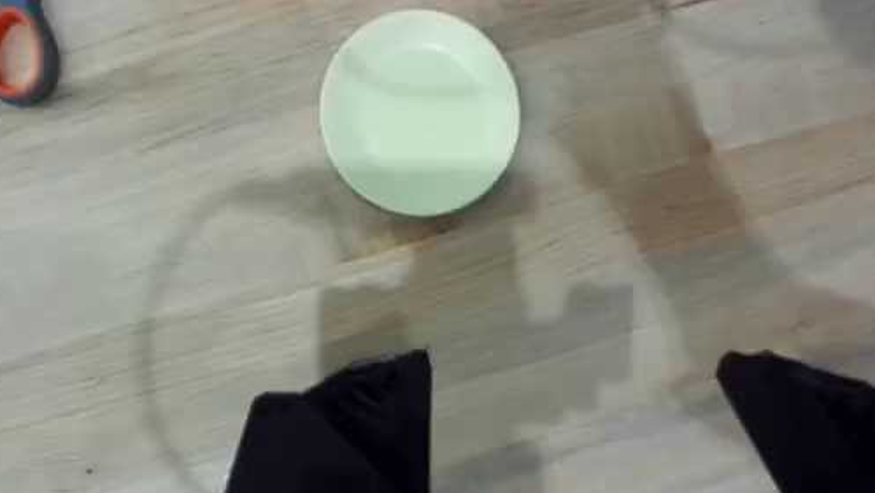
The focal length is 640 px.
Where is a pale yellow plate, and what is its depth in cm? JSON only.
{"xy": [419, 95], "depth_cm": 36.8}
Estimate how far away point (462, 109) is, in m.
0.371
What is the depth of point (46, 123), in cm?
35.5
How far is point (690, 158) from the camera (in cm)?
39.2
